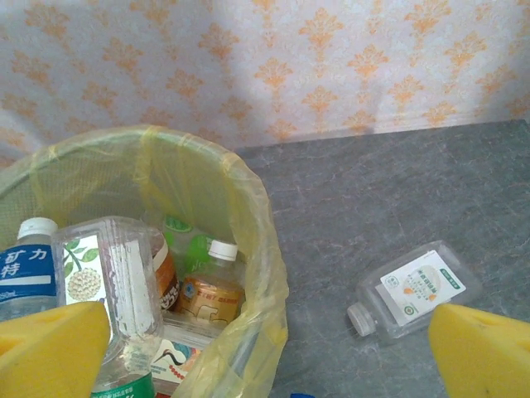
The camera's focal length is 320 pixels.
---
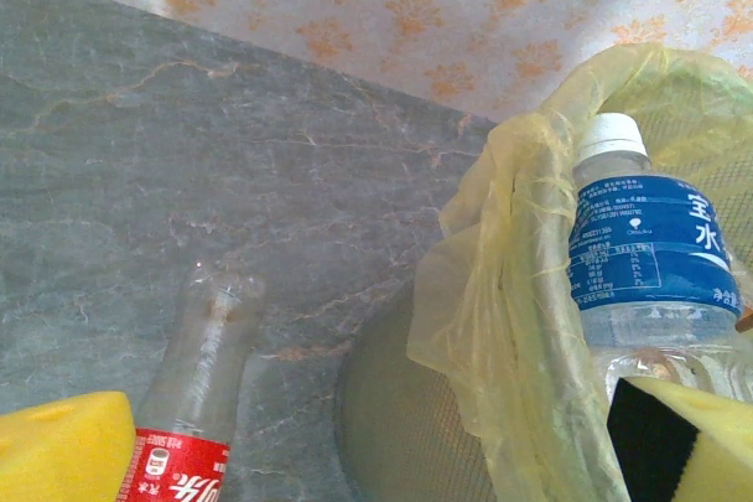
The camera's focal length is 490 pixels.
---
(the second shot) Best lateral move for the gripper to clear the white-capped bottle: left.
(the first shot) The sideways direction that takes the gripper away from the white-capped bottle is right.
